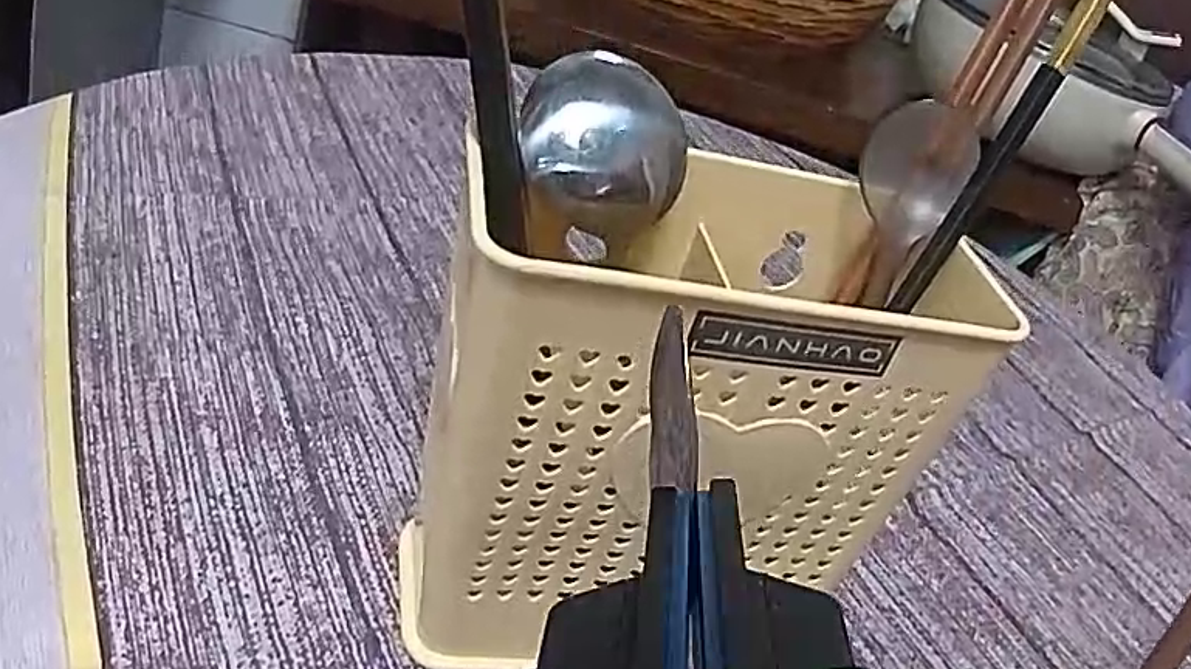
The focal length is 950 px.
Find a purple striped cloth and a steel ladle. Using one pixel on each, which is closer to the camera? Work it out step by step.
Purple striped cloth: pixel (256, 312), depth: about 37.5 cm
Steel ladle: pixel (604, 154), depth: about 24.2 cm
Comparison: 24.2 < 37.5
Answer: steel ladle
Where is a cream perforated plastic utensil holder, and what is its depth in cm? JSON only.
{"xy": [547, 442], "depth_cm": 21.8}
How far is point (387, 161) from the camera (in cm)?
51.5
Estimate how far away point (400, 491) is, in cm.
32.2
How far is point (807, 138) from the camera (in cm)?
85.7
